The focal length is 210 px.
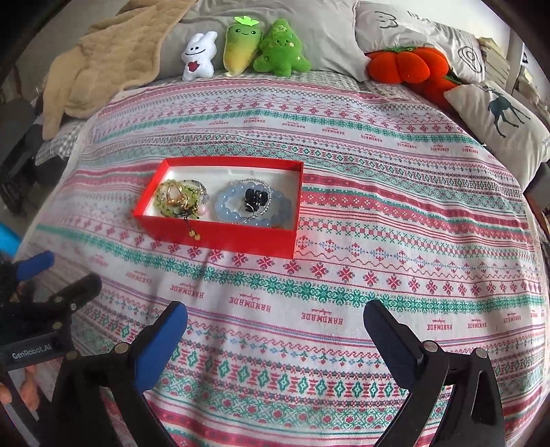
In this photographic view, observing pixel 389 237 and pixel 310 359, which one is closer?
pixel 310 359

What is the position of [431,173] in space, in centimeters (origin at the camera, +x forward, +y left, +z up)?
(28.4, -27.3, 12.1)

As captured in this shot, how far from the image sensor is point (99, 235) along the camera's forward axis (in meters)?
0.227

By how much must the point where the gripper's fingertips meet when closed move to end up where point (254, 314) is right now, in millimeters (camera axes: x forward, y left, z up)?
(66, 22, -33)

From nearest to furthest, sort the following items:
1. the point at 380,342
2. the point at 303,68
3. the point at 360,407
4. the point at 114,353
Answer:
1. the point at 114,353
2. the point at 380,342
3. the point at 360,407
4. the point at 303,68

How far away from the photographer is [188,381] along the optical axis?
15.9cm

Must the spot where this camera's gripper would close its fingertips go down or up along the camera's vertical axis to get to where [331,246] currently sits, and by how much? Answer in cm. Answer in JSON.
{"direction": "up", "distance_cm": 3.2}

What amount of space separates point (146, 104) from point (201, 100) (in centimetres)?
18.0

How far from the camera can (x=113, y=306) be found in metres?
0.189

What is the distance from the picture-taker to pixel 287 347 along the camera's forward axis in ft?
0.586

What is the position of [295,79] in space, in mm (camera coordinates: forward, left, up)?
(455, -53, 446)

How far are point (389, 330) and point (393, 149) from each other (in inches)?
13.90

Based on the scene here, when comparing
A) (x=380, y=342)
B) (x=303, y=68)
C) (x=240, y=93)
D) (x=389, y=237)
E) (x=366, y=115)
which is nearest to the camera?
(x=380, y=342)

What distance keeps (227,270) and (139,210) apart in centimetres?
12.3

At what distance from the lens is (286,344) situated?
0.180 metres

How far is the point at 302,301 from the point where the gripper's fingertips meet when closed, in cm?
8.0

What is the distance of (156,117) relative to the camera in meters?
0.372

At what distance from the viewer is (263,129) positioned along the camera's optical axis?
332 millimetres

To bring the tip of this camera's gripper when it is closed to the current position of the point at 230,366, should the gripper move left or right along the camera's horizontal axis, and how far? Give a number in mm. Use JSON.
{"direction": "left", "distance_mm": 43}

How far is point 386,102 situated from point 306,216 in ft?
1.115

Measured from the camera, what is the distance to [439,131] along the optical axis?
27.7 centimetres

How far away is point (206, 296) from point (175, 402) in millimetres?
119

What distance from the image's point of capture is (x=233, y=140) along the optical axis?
0.299 m

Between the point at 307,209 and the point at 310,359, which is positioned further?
the point at 307,209

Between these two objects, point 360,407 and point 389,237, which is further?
point 389,237

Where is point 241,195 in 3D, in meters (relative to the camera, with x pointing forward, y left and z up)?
(0.220, 0.036, 0.049)

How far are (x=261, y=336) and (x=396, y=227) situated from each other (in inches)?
8.02
